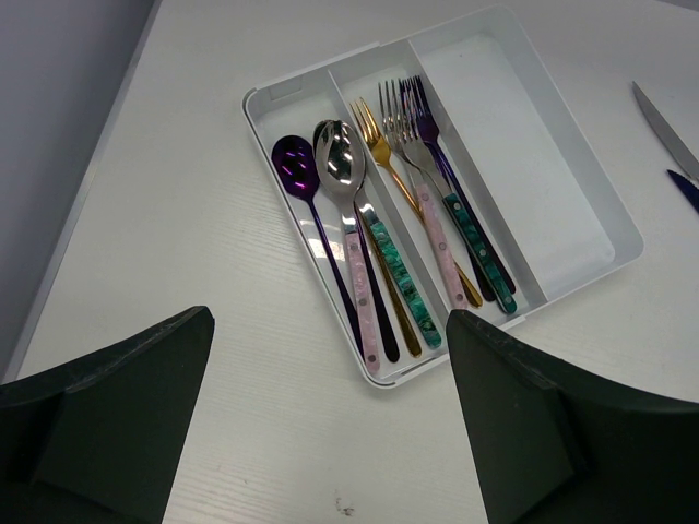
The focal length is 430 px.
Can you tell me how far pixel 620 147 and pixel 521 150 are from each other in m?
0.102

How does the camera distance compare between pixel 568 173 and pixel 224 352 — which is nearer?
pixel 224 352

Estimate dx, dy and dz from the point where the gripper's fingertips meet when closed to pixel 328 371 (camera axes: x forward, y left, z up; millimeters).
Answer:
(206, 9, -69)

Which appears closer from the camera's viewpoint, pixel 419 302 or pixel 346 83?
pixel 419 302

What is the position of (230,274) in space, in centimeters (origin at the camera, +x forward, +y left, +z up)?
(36.6, 9.8, -0.5)

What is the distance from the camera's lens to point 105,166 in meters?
0.378

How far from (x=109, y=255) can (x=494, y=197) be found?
0.344 metres

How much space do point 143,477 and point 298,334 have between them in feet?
0.847

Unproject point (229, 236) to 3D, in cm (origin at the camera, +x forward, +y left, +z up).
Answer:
(37.2, 10.1, 2.8)

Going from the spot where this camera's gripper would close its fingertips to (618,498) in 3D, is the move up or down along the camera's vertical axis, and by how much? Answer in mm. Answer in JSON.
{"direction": "down", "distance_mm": 16}

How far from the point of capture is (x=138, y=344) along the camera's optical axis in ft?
0.347

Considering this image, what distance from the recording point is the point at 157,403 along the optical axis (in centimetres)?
10.9

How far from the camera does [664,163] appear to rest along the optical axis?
41.0 cm

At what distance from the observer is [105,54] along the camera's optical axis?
0.396m

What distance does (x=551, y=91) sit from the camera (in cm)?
39.0

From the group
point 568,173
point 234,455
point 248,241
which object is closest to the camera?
point 234,455

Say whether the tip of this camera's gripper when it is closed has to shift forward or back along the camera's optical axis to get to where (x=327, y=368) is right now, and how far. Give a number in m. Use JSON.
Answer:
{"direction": "forward", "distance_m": 0.206}

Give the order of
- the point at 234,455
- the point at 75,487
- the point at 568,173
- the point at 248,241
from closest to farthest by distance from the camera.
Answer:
the point at 75,487 → the point at 234,455 → the point at 248,241 → the point at 568,173

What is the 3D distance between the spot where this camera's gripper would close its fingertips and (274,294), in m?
0.222

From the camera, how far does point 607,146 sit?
410 mm

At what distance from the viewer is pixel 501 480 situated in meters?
0.100

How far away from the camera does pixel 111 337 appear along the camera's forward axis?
13.78 inches

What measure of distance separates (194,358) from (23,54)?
1.168 ft

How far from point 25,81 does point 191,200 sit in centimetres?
16.0

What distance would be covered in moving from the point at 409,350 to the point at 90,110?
1.174ft

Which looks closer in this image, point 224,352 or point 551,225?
point 224,352

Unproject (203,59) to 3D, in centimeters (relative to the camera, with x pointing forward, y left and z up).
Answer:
(40.3, 13.5, 19.9)
